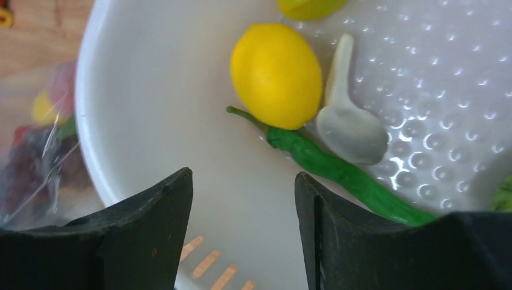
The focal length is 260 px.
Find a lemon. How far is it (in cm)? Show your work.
Pixel: (276, 72)
Opposite edges: (231, 76), (321, 76)
Span in pixels = 321 - 231 = 90 px
Real span ~ 6.2 cm
Depth = focal length * real span / span in pixels = 260 * 6.2 / 90 = 17.9 cm
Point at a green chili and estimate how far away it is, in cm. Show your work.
Pixel: (320, 163)
Opposite edges: (323, 176), (335, 156)
Span in pixels = sqrt((335 - 323)**2 + (176 - 156)**2) = 23 px
Real span ~ 1.8 cm
Depth = focal length * real span / span in pixels = 260 * 1.8 / 23 = 20.3 cm
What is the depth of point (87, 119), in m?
0.139
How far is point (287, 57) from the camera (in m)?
0.166
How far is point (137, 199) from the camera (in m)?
0.097
